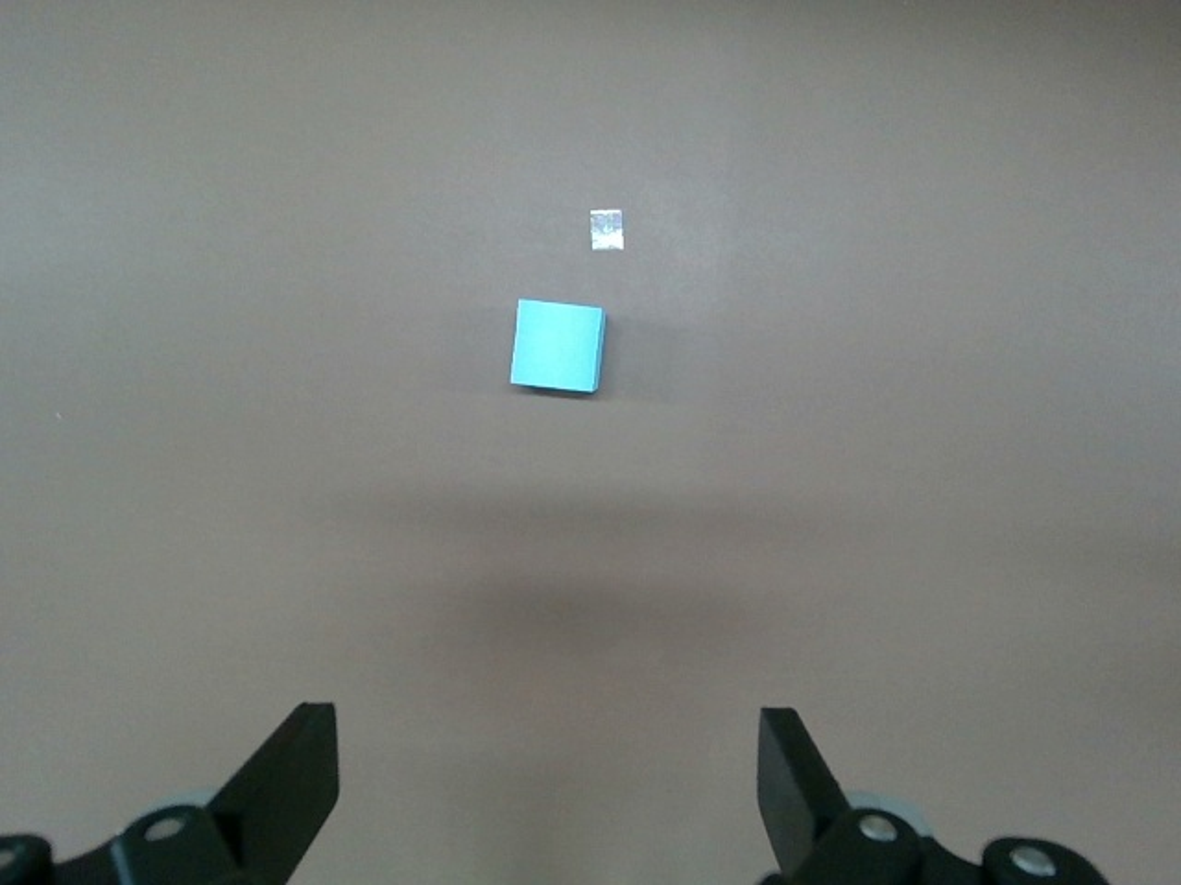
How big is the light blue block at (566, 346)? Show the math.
Actual size ≈ 6.4 cm
Endpoints: (516, 341), (600, 350)
Size in pixels = √((600 - 516)² + (350 - 341)²) = 84 px
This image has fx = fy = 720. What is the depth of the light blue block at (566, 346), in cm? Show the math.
Depth = focal length × actual size / size in pixels = 720 × 6.4 / 84 = 54.9 cm
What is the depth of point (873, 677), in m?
0.601
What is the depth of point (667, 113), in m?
0.543
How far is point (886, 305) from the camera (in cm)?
55.9
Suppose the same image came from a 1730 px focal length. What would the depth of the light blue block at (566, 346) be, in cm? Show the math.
Depth = focal length × actual size / size in pixels = 1730 × 6.4 / 84 = 131.8 cm
